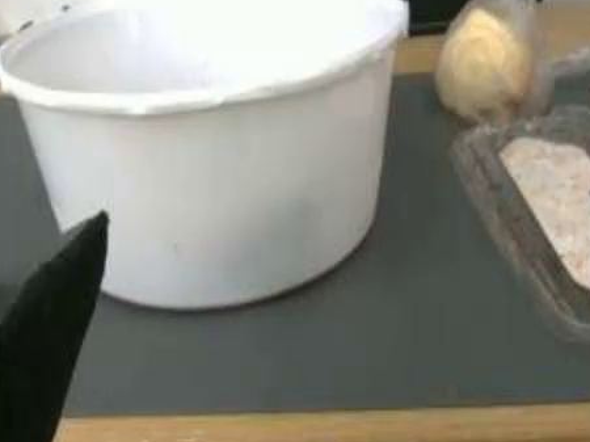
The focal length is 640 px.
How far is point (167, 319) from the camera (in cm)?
31.7
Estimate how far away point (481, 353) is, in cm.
28.7
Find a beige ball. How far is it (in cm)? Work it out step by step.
Position in the image: (484, 75)
Opposite edges: (436, 67), (535, 55)
Apparent span = √((535 − 436)² + (67 − 55)²) = 100 px
True span ≈ 7.7 cm
Distance from the camera = focal length × true span / apparent span = 640 × 7.7 / 100 = 49.3 cm
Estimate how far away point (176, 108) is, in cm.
25.2
